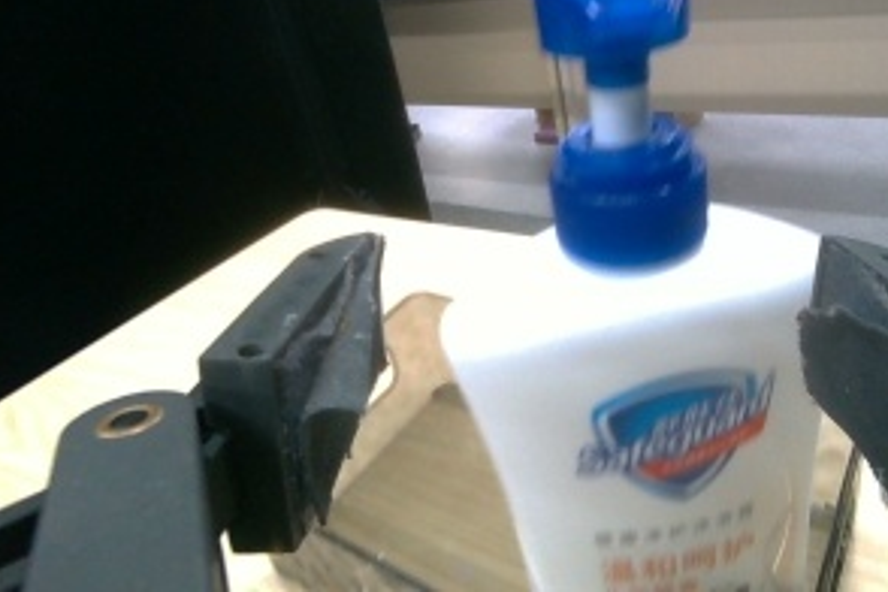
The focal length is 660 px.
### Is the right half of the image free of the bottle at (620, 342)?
No.

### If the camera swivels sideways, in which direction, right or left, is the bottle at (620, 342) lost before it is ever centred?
Left.

